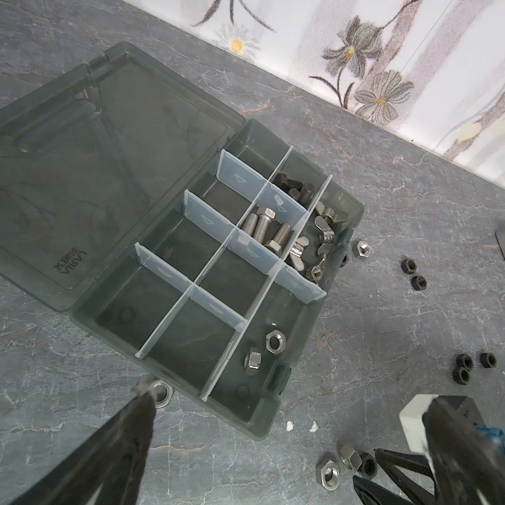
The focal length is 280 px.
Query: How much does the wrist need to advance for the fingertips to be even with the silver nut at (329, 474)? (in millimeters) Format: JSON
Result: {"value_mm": 109}
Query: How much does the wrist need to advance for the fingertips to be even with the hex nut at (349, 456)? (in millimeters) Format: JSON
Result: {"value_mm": 118}
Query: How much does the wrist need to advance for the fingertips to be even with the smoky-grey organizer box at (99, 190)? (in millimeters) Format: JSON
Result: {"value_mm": 254}
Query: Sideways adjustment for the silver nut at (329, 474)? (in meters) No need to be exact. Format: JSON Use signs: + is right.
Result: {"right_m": 0.05}
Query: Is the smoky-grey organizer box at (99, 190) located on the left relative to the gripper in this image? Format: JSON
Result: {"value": true}
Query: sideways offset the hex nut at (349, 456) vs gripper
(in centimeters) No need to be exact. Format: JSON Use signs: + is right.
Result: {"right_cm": 7}
